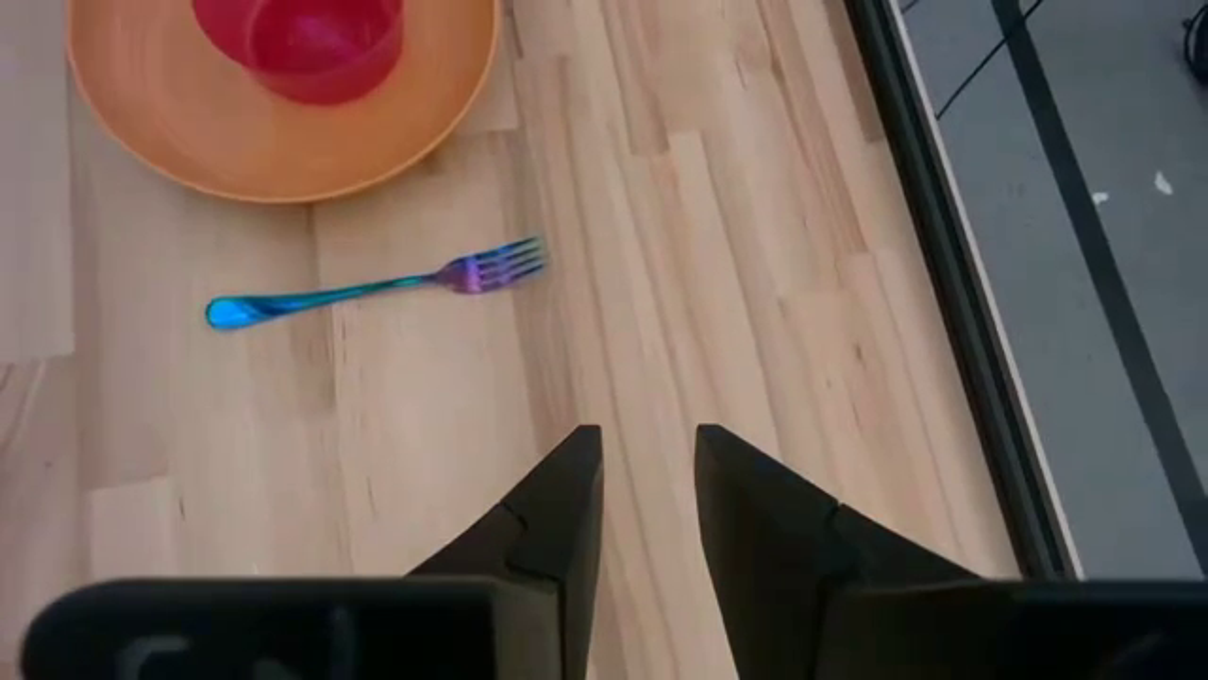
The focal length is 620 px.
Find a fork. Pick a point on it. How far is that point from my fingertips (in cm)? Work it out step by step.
Where the fingertips would meet: pixel (658, 451), depth ≈ 10.9 cm
Fork: pixel (484, 272), depth ≈ 37.4 cm
Ahead = object depth - fingertip depth = 37.4 - 10.9 = 26.5 cm
Right of the fingertips ≈ -8.0 cm
Down from the fingertips ≈ -6.3 cm
Distance = sqrt(ahead^2 + right^2 + down^2) = sqrt(26.5^2 + (-8.0)^2 + (-6.3)^2) = 28.4 cm
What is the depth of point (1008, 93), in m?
1.45
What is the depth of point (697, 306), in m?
0.39
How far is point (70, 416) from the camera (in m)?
0.34
